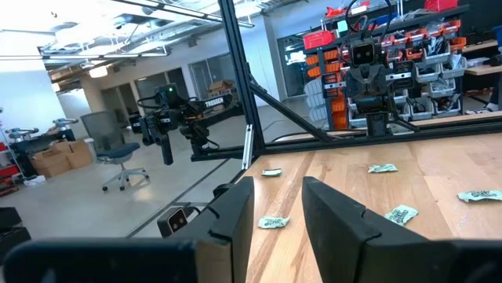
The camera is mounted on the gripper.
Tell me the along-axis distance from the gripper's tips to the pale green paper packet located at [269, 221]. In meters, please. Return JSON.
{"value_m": 0.278}
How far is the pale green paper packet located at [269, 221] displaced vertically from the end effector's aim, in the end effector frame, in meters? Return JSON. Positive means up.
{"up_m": -0.233}
